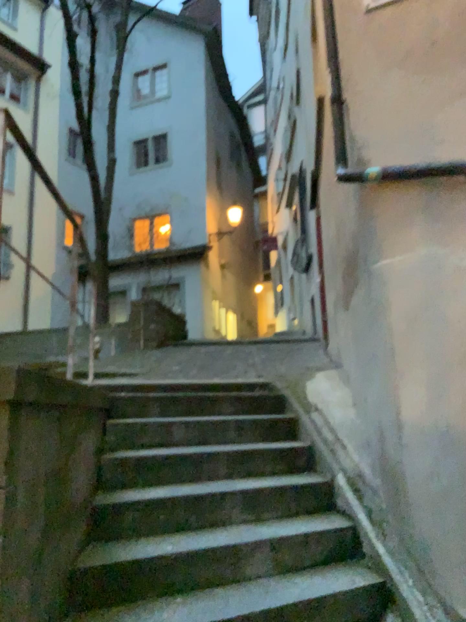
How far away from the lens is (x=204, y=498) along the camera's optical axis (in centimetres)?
280

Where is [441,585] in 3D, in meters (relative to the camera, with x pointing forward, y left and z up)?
(2.26, -0.91, -1.23)

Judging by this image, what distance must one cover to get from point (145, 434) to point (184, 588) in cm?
116

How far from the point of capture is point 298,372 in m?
4.53

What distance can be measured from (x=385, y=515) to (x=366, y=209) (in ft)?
5.49

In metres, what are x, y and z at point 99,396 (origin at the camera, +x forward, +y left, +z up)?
(2.71, 0.69, -0.48)

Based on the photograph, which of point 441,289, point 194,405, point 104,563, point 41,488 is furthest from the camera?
point 194,405

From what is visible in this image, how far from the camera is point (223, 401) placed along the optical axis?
4.04 m

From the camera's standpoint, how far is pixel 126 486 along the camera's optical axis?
275 cm

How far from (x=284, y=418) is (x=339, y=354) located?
0.90 metres

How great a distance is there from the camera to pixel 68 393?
198 cm

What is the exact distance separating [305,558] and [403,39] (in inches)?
110

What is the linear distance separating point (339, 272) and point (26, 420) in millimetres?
2915

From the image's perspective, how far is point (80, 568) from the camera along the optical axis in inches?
84.2

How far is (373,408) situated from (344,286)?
1.33 meters

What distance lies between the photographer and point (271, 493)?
2955mm

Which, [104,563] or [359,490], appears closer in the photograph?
[104,563]

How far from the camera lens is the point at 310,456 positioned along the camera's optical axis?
133 inches

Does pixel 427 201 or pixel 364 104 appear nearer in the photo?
pixel 427 201

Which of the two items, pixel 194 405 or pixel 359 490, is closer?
pixel 359 490

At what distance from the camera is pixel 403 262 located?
2684 mm

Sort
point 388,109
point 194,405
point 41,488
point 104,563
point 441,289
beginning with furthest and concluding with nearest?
point 194,405
point 388,109
point 441,289
point 104,563
point 41,488

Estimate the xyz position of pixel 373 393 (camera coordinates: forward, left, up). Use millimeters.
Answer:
(2848, -778, -490)
